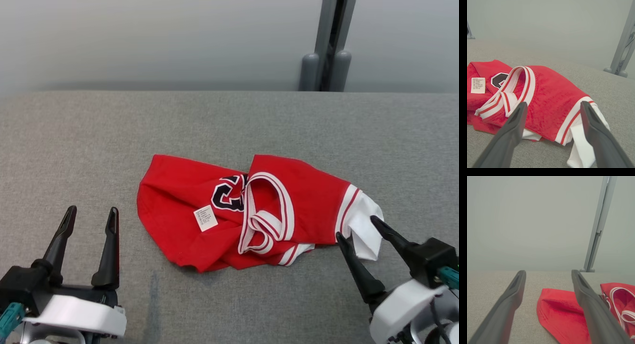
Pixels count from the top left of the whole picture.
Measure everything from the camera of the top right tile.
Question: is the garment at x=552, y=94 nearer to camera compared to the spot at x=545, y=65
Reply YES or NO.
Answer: YES

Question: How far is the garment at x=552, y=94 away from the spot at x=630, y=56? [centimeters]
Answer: In the real scene, the garment at x=552, y=94 and the spot at x=630, y=56 are separated by 56.1cm, point to point.

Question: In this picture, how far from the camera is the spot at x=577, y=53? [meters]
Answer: The camera sees the spot at x=577, y=53 at a depth of 0.709m.

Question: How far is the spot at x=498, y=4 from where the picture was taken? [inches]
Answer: The spot at x=498, y=4 has a depth from the camera of 30.0in.

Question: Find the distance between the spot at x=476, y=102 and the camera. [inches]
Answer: The camera is separated from the spot at x=476, y=102 by 8.2in.

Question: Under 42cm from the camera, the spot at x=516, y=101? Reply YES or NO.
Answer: YES

